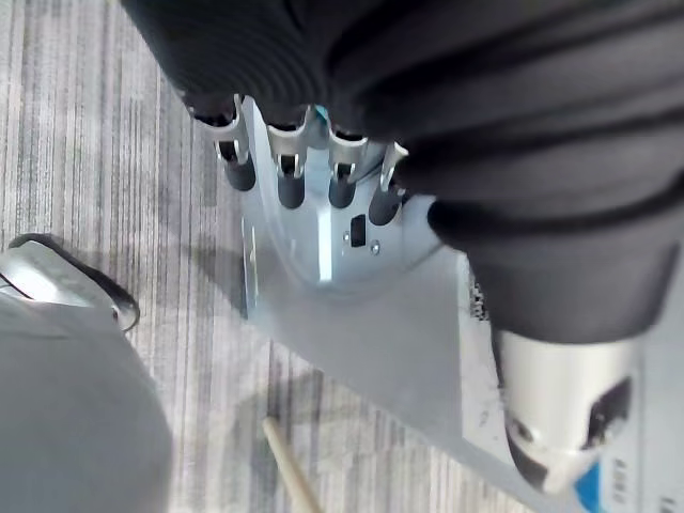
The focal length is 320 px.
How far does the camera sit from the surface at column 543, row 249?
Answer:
I'd say 6.2 centimetres.
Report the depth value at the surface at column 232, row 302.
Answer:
Maybe 56.9 centimetres.
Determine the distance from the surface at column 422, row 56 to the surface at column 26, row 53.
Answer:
My estimate is 69.8 centimetres.
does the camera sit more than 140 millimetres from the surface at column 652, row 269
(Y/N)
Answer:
N
